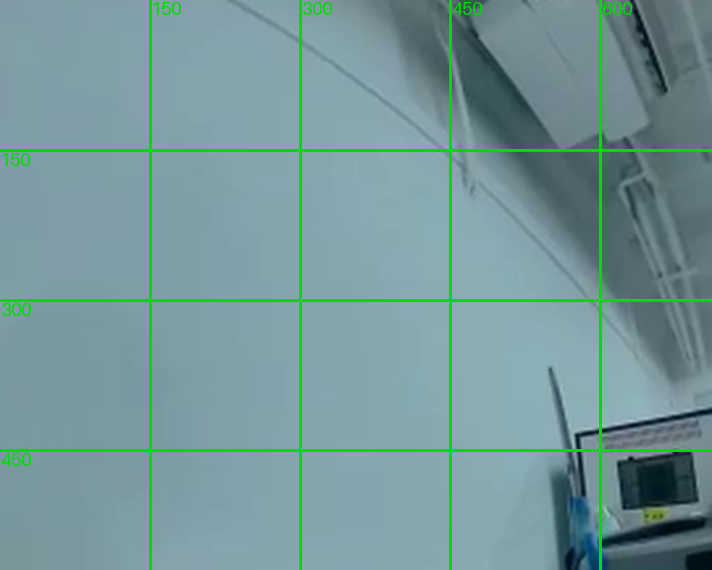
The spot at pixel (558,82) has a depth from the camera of 1753 mm.
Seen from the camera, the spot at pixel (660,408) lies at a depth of 3045 mm.
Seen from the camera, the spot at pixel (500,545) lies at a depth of 716 mm.
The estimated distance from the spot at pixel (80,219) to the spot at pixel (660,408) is 4292 mm.
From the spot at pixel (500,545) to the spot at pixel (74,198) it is 1002 mm.
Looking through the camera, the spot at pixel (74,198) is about 467 mm away.
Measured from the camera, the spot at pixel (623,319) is 2704 mm away.
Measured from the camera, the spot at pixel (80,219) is 461 mm away.
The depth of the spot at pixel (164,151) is 592 mm.
